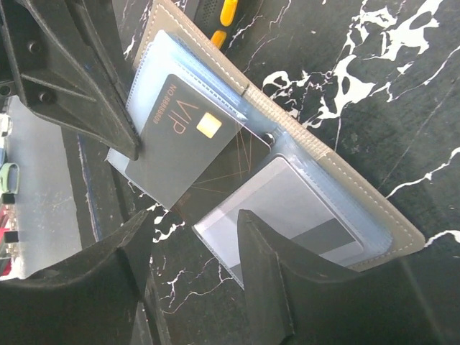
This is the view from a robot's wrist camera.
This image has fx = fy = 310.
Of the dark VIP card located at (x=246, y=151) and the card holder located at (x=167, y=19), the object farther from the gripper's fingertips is the card holder.
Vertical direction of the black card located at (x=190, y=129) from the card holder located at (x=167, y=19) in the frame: down
